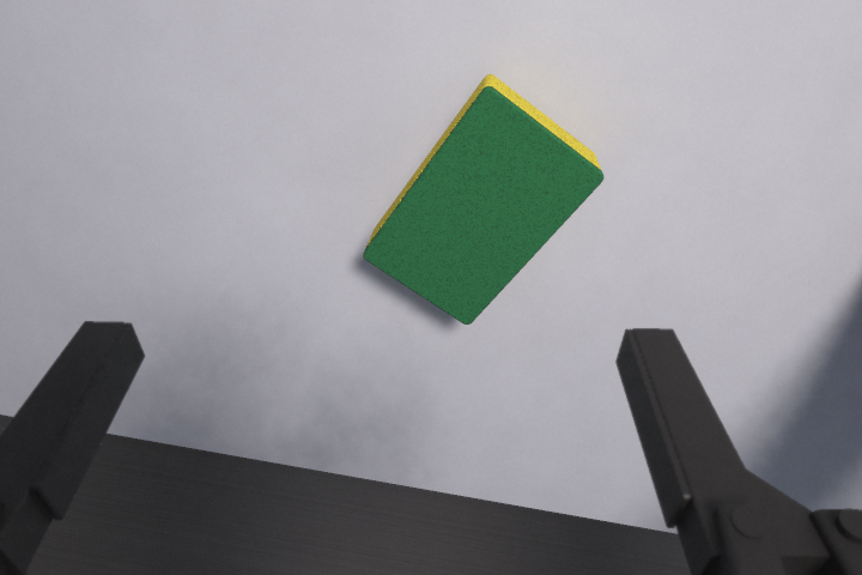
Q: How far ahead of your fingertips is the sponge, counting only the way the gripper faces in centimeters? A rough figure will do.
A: 18 cm.
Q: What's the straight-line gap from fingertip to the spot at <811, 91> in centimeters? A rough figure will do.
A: 29 cm.
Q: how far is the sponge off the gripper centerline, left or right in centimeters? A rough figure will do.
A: 4 cm right.
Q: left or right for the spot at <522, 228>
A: Right.
